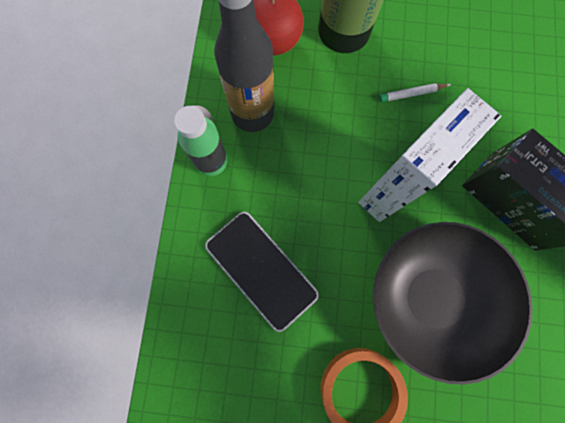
<question>Find out if the box at column 541, row 193 is farther than 30cm from the camera
Return a boolean.</question>
<answer>True</answer>
<question>Find out if the bowl at column 452, row 302 is farther than 90cm from the camera
Return a boolean.</question>
<answer>False</answer>
<question>Find out if the spot at pixel column 395, row 377 is farther than 60cm from the camera
Return a boolean.</question>
<answer>False</answer>
